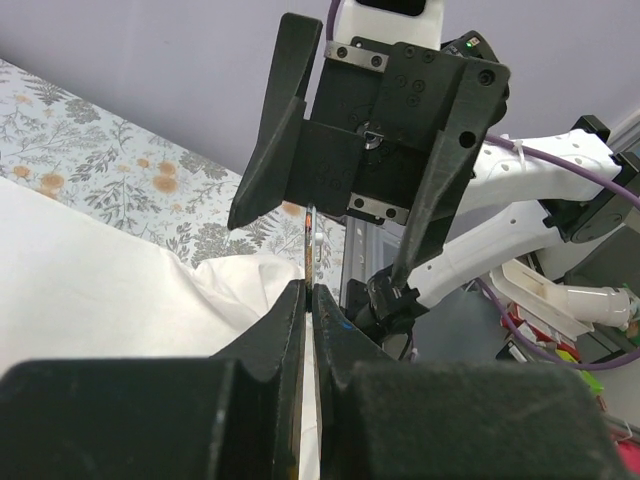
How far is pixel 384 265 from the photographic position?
0.800 m

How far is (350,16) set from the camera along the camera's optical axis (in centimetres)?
21.5

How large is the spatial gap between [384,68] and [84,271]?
0.454 metres

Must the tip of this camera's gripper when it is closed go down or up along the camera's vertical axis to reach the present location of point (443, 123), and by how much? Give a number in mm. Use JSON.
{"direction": "up", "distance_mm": 81}

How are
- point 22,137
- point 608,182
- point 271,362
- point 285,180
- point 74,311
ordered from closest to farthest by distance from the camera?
point 271,362, point 285,180, point 608,182, point 74,311, point 22,137

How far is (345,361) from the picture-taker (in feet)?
0.249

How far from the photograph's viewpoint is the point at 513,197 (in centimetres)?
39.0

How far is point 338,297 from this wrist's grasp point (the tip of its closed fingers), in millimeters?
542

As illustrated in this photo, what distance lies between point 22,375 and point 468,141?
19.4 centimetres

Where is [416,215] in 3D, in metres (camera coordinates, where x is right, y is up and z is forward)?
(0.044, 0.012, 0.165)

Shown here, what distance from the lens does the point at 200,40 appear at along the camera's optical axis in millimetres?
639

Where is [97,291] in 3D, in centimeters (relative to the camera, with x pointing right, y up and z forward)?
(-26.9, -6.0, 48.8)

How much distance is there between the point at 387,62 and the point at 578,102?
0.607 metres

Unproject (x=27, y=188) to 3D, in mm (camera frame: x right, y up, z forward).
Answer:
(-391, 76, 532)

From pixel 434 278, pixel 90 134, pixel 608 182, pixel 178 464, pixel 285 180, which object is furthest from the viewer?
pixel 90 134

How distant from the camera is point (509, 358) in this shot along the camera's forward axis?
2.469 ft

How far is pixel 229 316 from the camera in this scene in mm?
541

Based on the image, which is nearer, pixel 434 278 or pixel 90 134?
pixel 434 278

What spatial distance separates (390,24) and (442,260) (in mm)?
362

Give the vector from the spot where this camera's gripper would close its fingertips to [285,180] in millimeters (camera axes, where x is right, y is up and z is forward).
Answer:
(-13, 53, 67)

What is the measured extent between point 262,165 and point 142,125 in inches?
26.72

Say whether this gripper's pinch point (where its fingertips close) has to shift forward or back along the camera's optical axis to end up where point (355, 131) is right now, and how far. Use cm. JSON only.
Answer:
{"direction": "forward", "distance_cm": 7.8}

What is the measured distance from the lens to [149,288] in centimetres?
52.4

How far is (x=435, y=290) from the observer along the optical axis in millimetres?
525

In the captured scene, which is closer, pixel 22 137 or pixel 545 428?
pixel 545 428

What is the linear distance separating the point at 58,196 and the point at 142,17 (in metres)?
0.318
